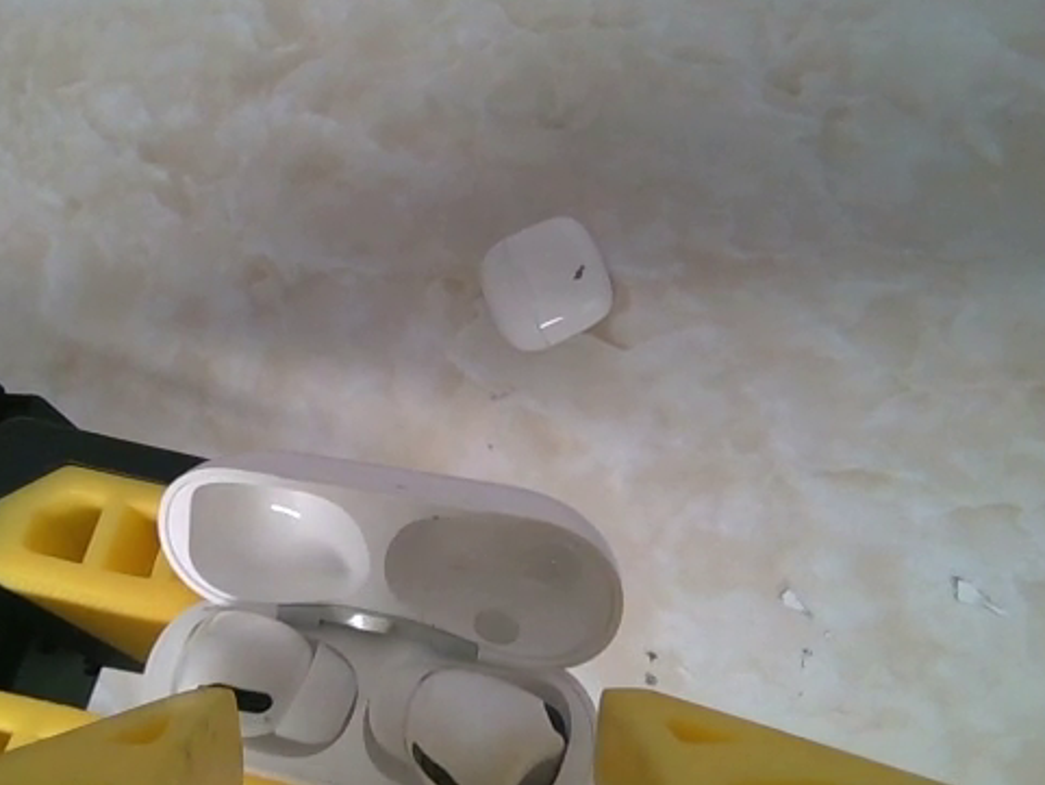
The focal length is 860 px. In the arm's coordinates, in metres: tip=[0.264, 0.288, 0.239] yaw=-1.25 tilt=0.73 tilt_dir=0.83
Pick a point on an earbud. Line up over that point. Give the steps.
Earbud: pixel (290, 681)
Spot straight below the gripper: (454, 713)
Gap right in the image ≈ -0.020 m
Gap up in the image ≈ 0.003 m
Image right, in the arm's axes = (cos(yaw), sin(yaw)) = (cos(-1.25), sin(-1.25)) = (0.315, -0.949)
Image up, in the arm's axes = (-sin(yaw), cos(yaw)) = (0.949, 0.315)
Move = gap right * image right + gap up * image up = -0.020 * (0.315, -0.949) + 0.003 * (0.949, 0.315) = (-0.003, 0.020) m
Goal = tip + move = (0.264, 0.288) + (-0.003, 0.020) = (0.261, 0.308) m
Distance to move = sqrt((-0.003)^2 + 0.020^2) = 0.02022 m
Already lined up (within 0.02 m)? 0.02022 >= 0.02, so no
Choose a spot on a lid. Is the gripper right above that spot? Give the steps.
Lid: pixel (496, 566)
Spot straight below the gripper: (454, 713)
Gap right in the image ≈ 0.006 m
Gap up in the image ≈ 0.017 m
Image right, in the arm's axes = (cos(yaw), sin(yaw)) = (cos(-1.25), sin(-1.25)) = (0.315, -0.949)
Image up, in the arm's axes = (-sin(yaw), cos(yaw)) = (0.949, 0.315)
Move = gap right * image right + gap up * image up = 0.006 * (0.315, -0.949) + 0.017 * (0.949, 0.315) = (0.018, 0.000) m
Goal = tip + move = (0.264, 0.288) + (0.018, 0.000) = (0.282, 0.288) m
Distance to move = sqrt(0.018^2 + 0.000^2) = 0.018 m
Lined up (within 0.02 m)? 0.018 < 0.02, so yes
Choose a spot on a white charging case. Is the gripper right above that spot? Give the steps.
White charging case: pixel (420, 572)
Spot straight below the gripper: (454, 713)
Gap right in the image ≈ -0.004 m
Gap up in the image ≈ 0.017 m
Image right, in the arm's axes = (cos(yaw), sin(yaw)) = (cos(-1.25), sin(-1.25)) = (0.315, -0.949)
Image up, in the arm's axes = (-sin(yaw), cos(yaw)) = (0.949, 0.315)
Move = gap right * image right + gap up * image up = -0.004 * (0.315, -0.949) + 0.017 * (0.949, 0.315) = (0.015, 0.009) m
Goal = tip + move = (0.264, 0.288) + (0.015, 0.009) = (0.279, 0.297) m
Distance to move = sqrt(0.015^2 + 0.009^2) = 0.017 m
Lined up (within 0.02 m)? 0.017 < 0.02, so yes
